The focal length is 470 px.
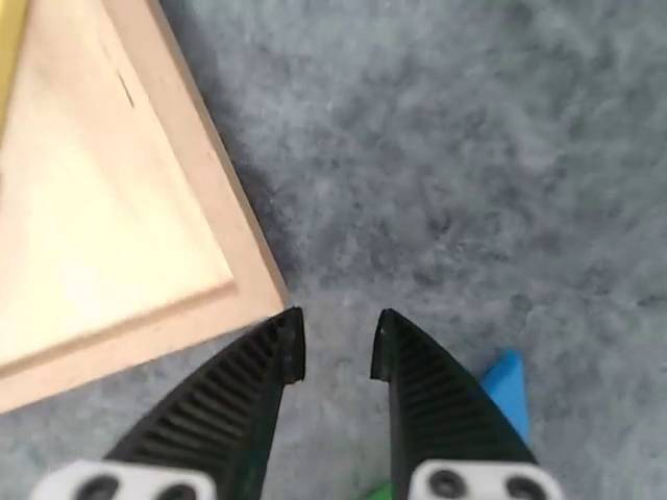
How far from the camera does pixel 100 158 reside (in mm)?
126

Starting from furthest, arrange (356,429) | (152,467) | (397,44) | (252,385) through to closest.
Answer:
(356,429) → (397,44) → (252,385) → (152,467)

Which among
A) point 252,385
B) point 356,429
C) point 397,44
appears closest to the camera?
point 252,385

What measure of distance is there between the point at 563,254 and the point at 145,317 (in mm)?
122

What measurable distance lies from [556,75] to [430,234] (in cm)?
5.1

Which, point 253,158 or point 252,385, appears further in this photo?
point 253,158

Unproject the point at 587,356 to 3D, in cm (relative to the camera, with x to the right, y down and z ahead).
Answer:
(7.9, 3.4, 14.5)

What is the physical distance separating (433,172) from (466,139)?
12 millimetres

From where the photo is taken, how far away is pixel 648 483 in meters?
0.160

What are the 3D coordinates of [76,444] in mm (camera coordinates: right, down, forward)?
(-83, 66, 157)

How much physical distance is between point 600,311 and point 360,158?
0.085 m

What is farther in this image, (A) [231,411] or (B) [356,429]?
(B) [356,429]

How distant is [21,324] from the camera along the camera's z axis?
141 millimetres

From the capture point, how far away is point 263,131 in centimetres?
12.6

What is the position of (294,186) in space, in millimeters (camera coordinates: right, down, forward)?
(-9, -16, 130)

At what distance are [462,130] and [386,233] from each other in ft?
0.112

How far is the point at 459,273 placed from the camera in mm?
137

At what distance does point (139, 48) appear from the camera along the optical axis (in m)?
0.111

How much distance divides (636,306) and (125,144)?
152 mm

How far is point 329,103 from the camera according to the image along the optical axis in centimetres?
12.4

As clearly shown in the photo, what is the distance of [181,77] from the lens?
114mm

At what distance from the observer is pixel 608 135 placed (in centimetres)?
12.5

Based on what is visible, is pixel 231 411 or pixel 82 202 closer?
pixel 231 411
